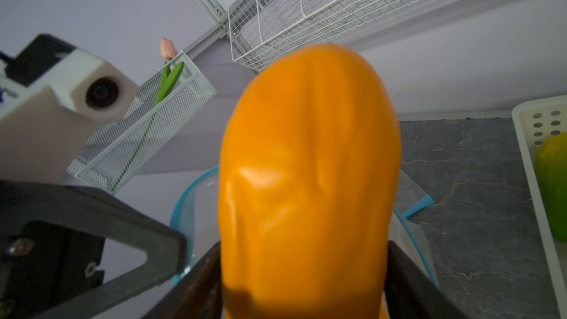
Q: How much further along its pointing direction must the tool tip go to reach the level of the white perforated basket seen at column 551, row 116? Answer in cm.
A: 18.2 cm
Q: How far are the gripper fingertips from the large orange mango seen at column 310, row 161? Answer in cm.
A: 5.2 cm
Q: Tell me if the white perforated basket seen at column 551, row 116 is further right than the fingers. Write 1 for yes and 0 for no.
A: 1
